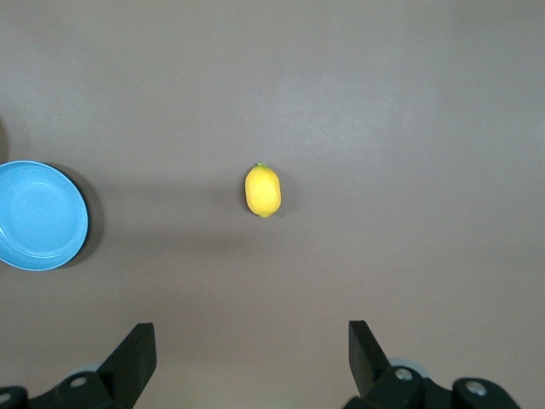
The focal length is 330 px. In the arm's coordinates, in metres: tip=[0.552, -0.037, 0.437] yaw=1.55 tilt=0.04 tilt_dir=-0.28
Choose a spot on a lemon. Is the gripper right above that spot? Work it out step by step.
Lemon: pixel (263, 190)
Going straight down, the gripper lands at: (268, 205)
Gap right in the image ≈ -0.008 m
Gap up in the image ≈ 0.025 m
Image right, in the arm's axes = (cos(yaw), sin(yaw)) = (cos(1.55), sin(1.55)) = (0.021, 1.000)
Image up, in the arm's axes = (-sin(yaw), cos(yaw)) = (-1.000, 0.021)
Move = gap right × image right + gap up × image up = -0.008 × (0.021, 1.000) + 0.025 × (-1.000, 0.021) = (-0.025, -0.007) m
Goal = tip + move = (0.552, -0.037) + (-0.025, -0.007) = (0.527, -0.044) m
Distance to move = √((-0.025)² + (-0.007)²) = 0.026 m
Lined up (within 0.02 m)? 0.026 ≥ 0.02, so no
